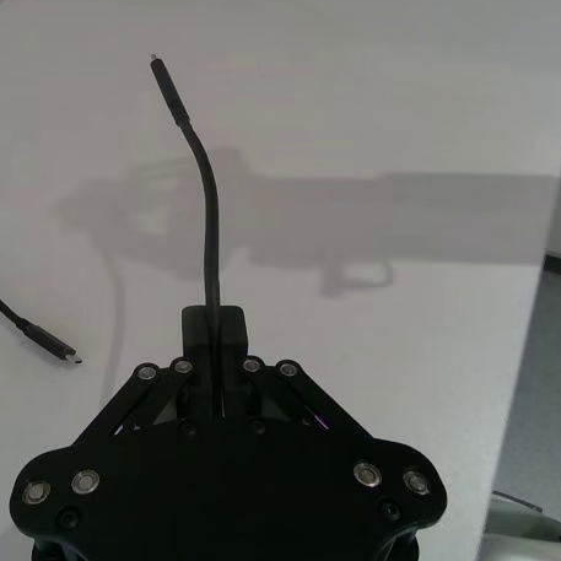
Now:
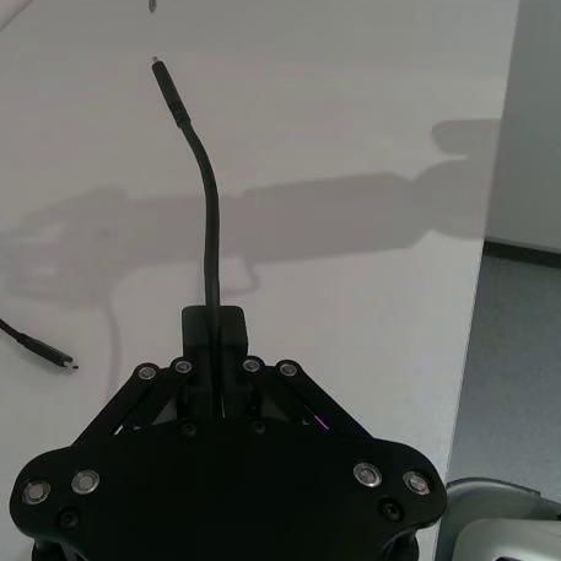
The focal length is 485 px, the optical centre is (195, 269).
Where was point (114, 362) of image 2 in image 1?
[116, 355]
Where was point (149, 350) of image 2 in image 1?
[151, 346]
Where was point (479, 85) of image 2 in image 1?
[538, 81]
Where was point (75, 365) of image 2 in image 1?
[78, 359]
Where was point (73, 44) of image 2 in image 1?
[99, 5]
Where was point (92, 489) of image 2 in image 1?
on the gripper
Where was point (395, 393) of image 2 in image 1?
[423, 419]
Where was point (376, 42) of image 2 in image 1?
[426, 26]
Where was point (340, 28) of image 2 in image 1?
[388, 8]
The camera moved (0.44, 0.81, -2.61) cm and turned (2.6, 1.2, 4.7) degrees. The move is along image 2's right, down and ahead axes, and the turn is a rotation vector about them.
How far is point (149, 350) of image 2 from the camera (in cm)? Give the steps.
Match in image 1: (151, 346)
Lens distortion: small
With the camera's turn undone = (151, 346) rotated by (-2.6, -1.2, -4.7) degrees = (148, 373)
Shift in y = 373 - 350 = 23 px
Pixels from centre = 373 - 269 = 104 px
Depth = (focal length * move down - pixels from centre * move ahead) / shift = (485 * 0.81 - 104 * (-2.61)) / 23 = (392.85 - (-271.44)) / 23 = 664.29 / 23 = 28.9 cm
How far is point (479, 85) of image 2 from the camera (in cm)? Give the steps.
Match in image 1: (538, 81)
Lens distortion: small
With the camera's turn undone = (538, 81) rotated by (-2.6, -1.2, -4.7) degrees = (502, 82)
Shift in x = 502 - 479 = 23 px
Pixels from centre = 502 - 195 = 307 px
Depth = (focal length * move right - pixels from centre * move ahead) / shift = (485 * 0.44 - 307 * (-2.61)) / 23 = (213.4 - (-801.27)) / 23 = 1014.67 / 23 = 44.1 cm
